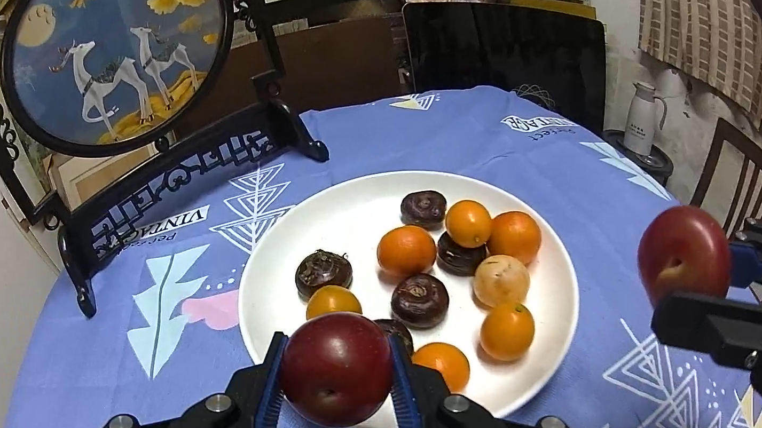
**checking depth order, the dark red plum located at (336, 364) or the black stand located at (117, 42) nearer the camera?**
The dark red plum

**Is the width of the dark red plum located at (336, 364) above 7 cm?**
No

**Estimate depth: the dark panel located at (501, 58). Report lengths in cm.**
Around 91.3 cm

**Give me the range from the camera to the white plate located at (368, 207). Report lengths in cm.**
Around 32.1 cm

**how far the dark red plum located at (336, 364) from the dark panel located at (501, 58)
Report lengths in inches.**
Around 49.9 in

